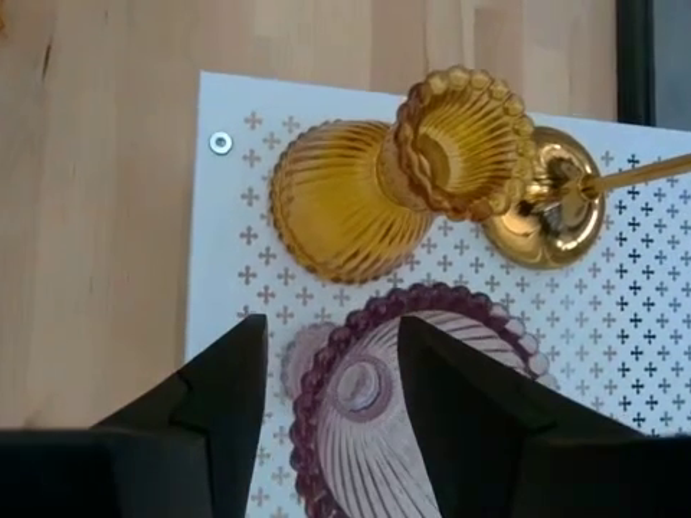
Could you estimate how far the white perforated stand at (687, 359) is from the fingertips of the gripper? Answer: 22.6 cm.
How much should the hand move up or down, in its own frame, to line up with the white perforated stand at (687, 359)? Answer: Down by 7.4 cm.
